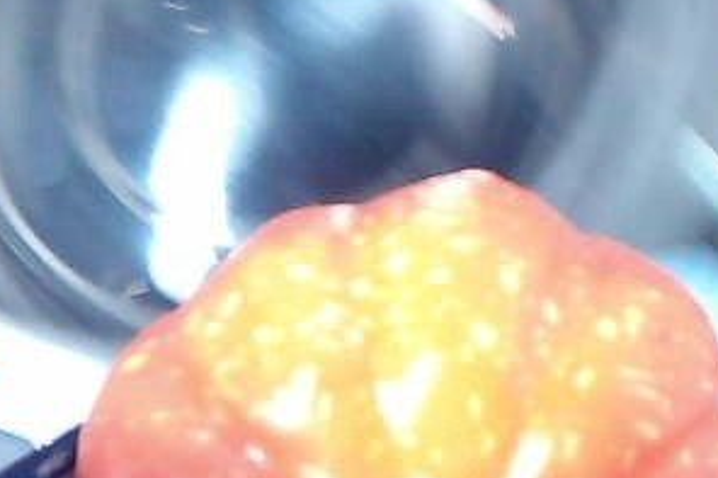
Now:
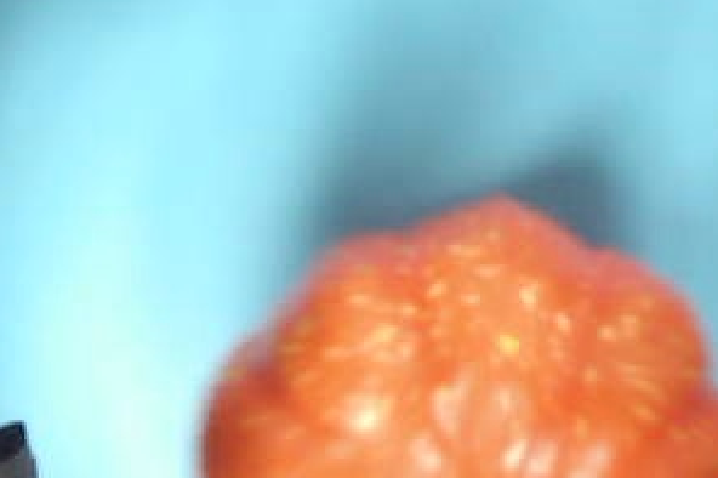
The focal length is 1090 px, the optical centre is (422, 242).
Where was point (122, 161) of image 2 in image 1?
hidden
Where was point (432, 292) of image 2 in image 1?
moved
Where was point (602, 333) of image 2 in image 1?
moved
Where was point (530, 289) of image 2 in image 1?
moved
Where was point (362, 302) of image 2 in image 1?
moved
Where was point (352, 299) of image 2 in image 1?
moved
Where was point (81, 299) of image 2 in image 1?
out of view
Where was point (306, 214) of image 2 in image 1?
out of view
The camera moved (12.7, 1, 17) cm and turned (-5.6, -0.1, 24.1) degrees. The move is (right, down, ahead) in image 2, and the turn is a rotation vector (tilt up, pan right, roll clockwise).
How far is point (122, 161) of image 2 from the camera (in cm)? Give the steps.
Match in image 1: hidden, so can't triangulate
Depth ≈ 19.3 cm
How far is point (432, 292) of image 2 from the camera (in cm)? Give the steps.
Match in image 1: it moved, so can't triangulate
Depth ≈ 13.8 cm
